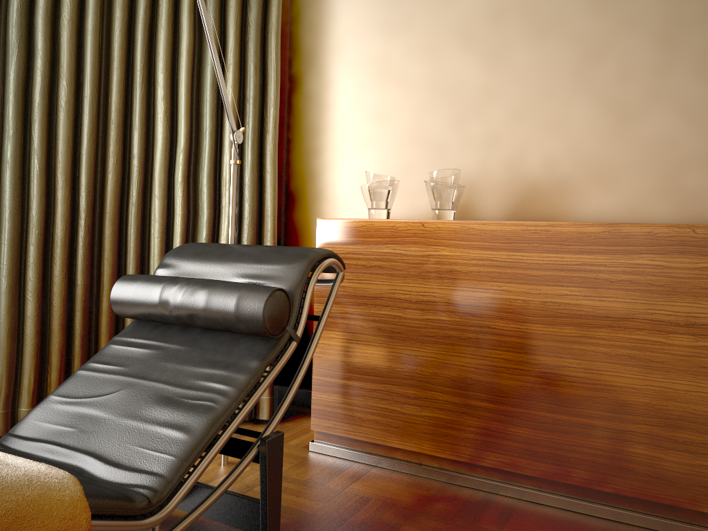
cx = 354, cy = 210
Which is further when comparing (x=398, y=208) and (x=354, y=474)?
(x=398, y=208)

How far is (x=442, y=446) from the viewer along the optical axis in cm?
209

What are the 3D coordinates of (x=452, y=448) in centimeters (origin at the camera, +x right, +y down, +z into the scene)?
(33, 81, 207)

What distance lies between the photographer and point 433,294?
2.13 metres

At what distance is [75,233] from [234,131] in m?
0.91

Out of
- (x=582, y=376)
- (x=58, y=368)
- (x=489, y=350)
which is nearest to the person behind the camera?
(x=582, y=376)

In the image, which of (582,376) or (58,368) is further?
(58,368)

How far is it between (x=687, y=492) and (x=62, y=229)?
2.37 m

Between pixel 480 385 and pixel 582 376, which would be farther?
pixel 480 385

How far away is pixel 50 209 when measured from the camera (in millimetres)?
2528

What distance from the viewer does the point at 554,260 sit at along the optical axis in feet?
6.36

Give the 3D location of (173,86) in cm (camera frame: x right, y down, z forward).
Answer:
(-80, -55, 272)

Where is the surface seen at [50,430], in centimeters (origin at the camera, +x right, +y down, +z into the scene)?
(-74, 53, 148)

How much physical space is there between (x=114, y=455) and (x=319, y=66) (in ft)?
6.59

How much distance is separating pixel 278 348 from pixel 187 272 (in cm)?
45

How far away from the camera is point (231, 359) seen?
1572 mm

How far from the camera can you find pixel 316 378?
2.33m

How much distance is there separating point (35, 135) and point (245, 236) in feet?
3.06

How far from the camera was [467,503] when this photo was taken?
1.93 m

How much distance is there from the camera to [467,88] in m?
2.56

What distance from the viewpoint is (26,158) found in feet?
8.21

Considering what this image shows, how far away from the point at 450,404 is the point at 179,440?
1.04 meters

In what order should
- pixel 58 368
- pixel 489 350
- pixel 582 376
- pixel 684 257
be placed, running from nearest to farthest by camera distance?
pixel 684 257 → pixel 582 376 → pixel 489 350 → pixel 58 368
